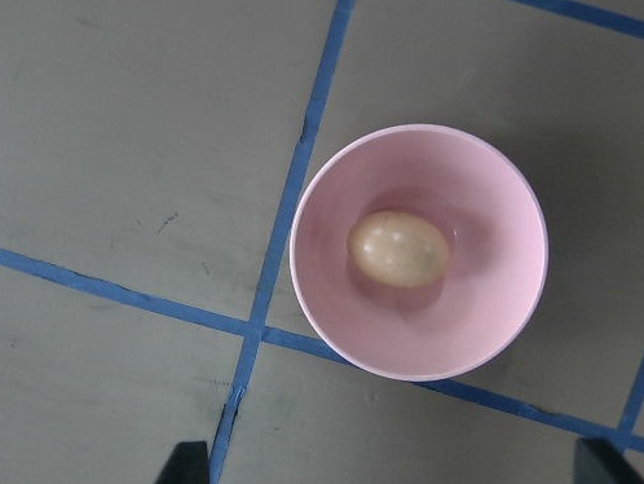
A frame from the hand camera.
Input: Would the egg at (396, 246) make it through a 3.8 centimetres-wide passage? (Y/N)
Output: N
